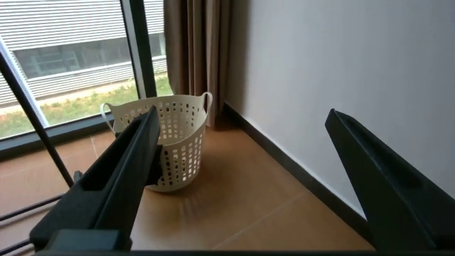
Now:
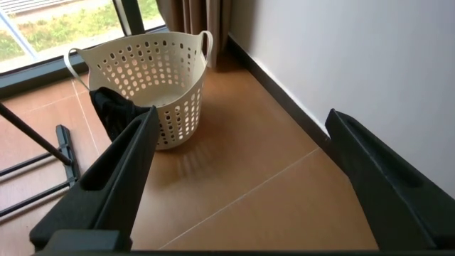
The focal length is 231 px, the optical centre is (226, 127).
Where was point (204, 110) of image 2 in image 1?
[204, 160]
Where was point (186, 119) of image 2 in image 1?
[190, 161]
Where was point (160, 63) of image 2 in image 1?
[169, 120]
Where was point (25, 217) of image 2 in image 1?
out of view
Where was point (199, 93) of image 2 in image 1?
[201, 138]
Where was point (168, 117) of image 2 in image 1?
[175, 156]
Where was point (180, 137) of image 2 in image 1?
[184, 179]
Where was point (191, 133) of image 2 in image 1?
[193, 176]
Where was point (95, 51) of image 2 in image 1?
[120, 107]
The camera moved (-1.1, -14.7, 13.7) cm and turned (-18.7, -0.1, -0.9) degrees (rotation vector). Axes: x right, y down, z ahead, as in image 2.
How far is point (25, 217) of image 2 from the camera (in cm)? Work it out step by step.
In image 1: out of view, so can't triangulate
Depth by eye ~ 76.2 cm
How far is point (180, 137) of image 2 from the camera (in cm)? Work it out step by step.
In image 1: (184, 179)
Lens distortion: small
Without the rotation = (184, 179) rotated by (18.7, 0.1, 0.9) degrees = (185, 102)
Shift in y = 102 - 137 = -35 px
Pixels from centre = 102 - 127 = -25 px
Depth = (focal length * move down - pixels from centre * move ahead) / shift = (231 * (-14.7) - (-25) * 13.7) / (-35) = (-3395.7 - (-342.5)) / (-35) = -3053.2 / (-35) = 87.2 cm
